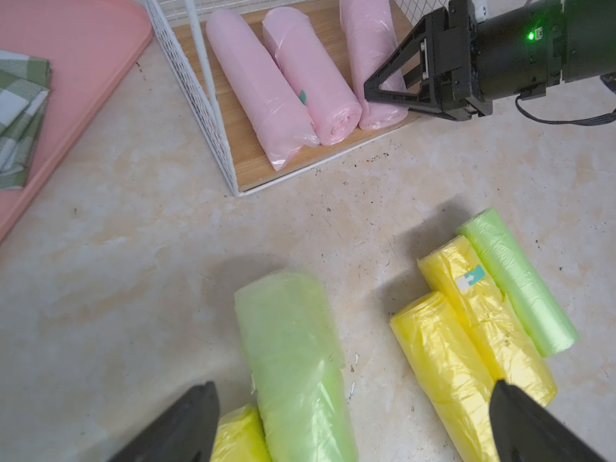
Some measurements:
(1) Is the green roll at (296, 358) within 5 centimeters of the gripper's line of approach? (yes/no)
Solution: no
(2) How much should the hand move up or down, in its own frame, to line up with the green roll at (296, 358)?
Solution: down 79 millimeters
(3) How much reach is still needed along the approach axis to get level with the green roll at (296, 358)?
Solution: 80 millimeters
